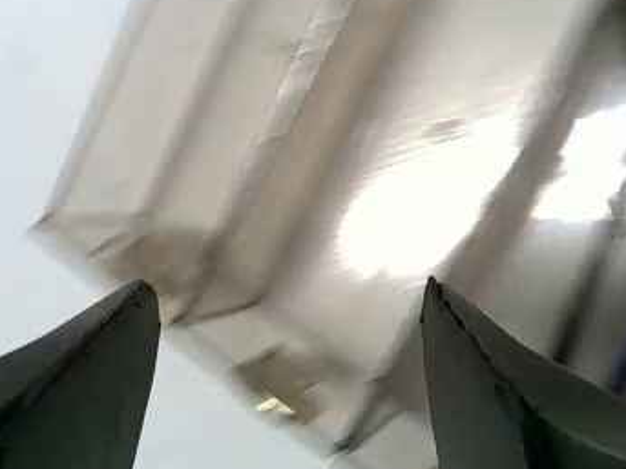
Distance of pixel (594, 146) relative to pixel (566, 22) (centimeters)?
As the crow flies, pixel (566, 22) to pixel (594, 146) is 4.8 cm.
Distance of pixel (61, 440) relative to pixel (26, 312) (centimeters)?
As the crow flies, pixel (26, 312) to pixel (61, 440) is 31.8 cm.
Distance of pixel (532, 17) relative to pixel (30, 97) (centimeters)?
As the crow flies, pixel (30, 97) to pixel (532, 17) is 25.9 cm.
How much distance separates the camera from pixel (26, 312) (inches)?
Relative to the camera, pixel (26, 312) sits at a depth of 15.3 in.
